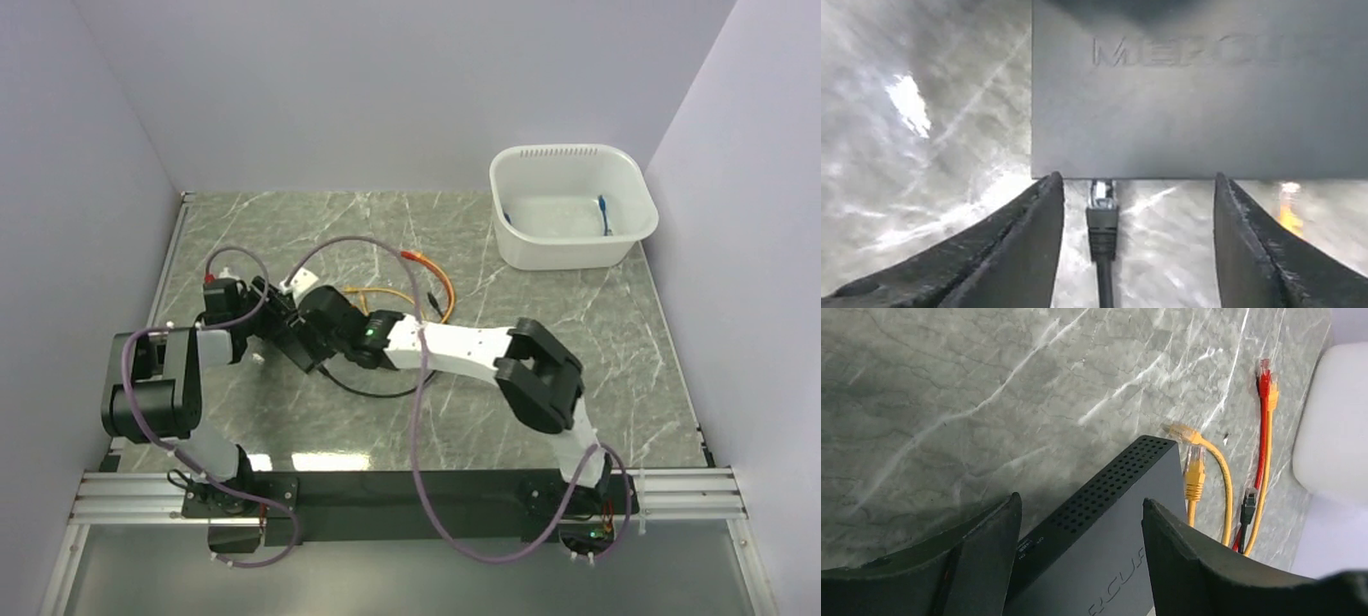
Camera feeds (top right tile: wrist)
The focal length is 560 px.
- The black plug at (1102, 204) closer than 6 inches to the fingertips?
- yes
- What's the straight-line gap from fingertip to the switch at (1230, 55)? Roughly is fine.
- It's 3 inches.
